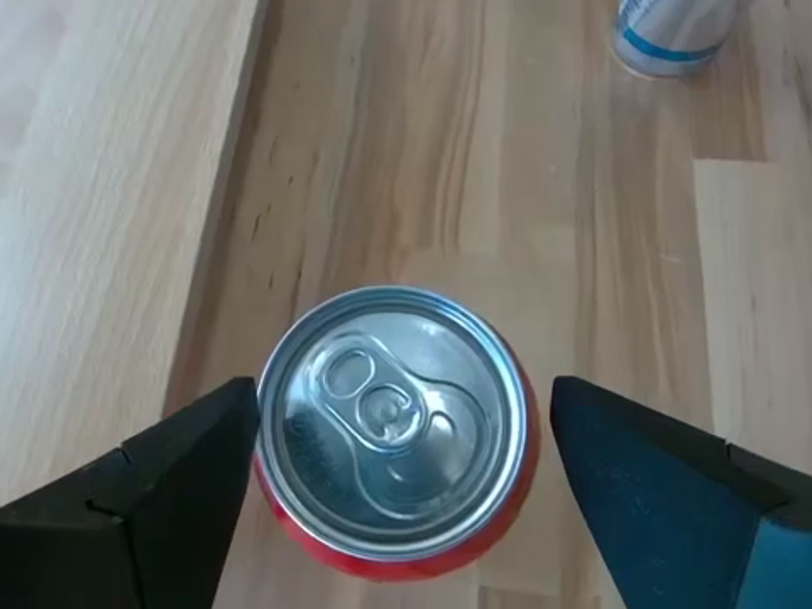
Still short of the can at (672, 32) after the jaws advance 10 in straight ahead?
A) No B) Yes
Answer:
A)
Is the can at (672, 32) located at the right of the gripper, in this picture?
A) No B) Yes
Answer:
B)
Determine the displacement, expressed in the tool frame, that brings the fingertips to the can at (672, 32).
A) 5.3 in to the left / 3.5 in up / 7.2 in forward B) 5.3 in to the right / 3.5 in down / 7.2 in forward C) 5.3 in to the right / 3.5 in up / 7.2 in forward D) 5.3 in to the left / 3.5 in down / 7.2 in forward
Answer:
C)
